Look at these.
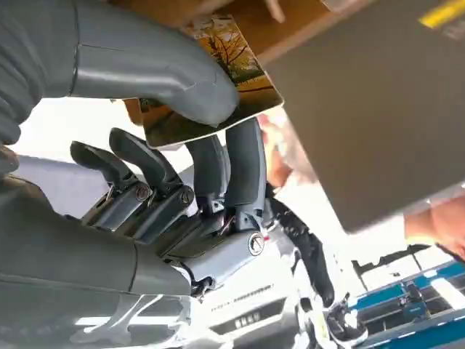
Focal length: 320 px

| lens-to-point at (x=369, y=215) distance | 243mm. |
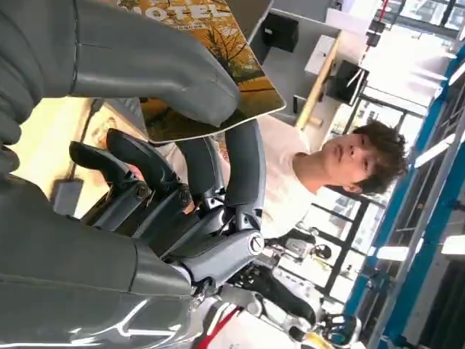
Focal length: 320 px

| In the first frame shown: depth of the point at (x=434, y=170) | 235mm. |
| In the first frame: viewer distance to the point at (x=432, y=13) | 285mm. |
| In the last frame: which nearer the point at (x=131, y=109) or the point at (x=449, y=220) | The point at (x=131, y=109). |
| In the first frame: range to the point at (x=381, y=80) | 285mm. |
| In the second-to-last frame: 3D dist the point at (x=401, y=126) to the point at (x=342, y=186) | 70mm. |
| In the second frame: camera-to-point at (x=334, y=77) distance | 3286mm. |
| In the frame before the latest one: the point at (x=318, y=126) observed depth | 297mm. |
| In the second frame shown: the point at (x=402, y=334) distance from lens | 3995mm. |
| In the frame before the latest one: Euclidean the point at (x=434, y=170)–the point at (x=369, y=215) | 58mm. |
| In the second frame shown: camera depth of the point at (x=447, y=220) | 4282mm. |
